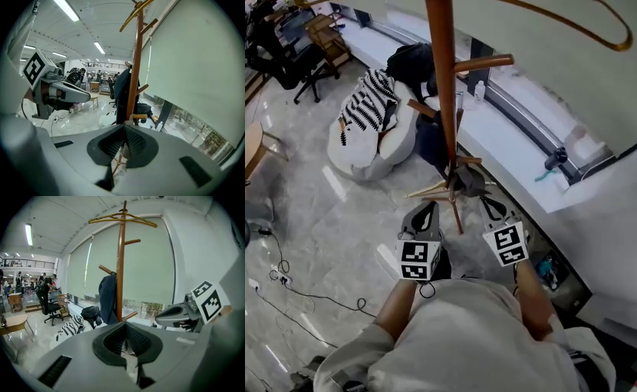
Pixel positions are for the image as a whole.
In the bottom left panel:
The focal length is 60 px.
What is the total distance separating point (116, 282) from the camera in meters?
0.239

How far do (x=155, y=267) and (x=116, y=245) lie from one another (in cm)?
79.0

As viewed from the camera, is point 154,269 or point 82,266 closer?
point 154,269

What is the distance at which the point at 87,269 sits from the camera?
121.5cm

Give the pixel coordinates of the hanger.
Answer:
(123, 220)

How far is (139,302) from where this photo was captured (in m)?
1.009

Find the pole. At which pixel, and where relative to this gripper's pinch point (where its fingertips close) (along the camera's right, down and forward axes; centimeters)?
(121, 264), offset (-1.6, -17.7, 12.8)

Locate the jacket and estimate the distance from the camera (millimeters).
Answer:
(107, 297), 206 millimeters

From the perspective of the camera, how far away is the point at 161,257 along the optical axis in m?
0.625

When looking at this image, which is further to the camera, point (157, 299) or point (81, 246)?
point (81, 246)

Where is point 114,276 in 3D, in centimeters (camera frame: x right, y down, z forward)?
(-3.5, -6.9, 23.3)

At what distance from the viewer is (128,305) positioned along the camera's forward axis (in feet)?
3.665

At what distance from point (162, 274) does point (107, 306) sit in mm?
780

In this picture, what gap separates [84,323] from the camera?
862 mm

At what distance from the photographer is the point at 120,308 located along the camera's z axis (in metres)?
0.257

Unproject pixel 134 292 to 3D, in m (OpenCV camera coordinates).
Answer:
(0.164, -0.014, 0.808)

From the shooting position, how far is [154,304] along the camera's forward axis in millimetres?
887

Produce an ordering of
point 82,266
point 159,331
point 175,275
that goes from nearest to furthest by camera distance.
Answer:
point 159,331 < point 175,275 < point 82,266

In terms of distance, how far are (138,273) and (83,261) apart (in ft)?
5.036

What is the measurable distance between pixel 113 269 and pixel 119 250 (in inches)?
29.20
